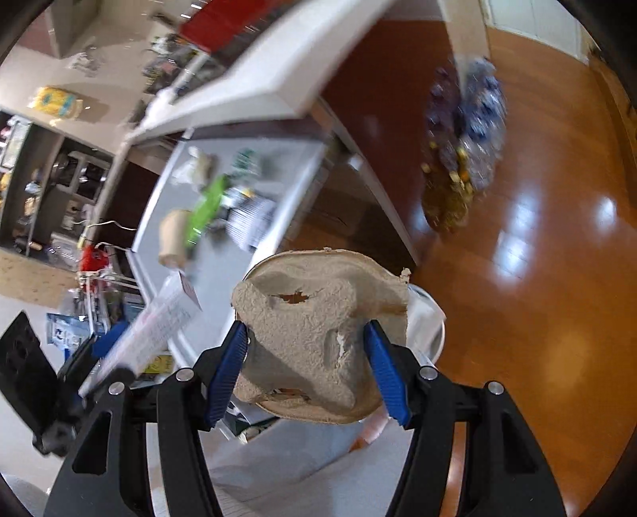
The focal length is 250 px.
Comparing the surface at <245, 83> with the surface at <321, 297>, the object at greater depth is the surface at <245, 83>.
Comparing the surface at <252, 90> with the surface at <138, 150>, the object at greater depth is the surface at <138, 150>.
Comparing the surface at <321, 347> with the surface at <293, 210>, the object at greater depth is the surface at <293, 210>.
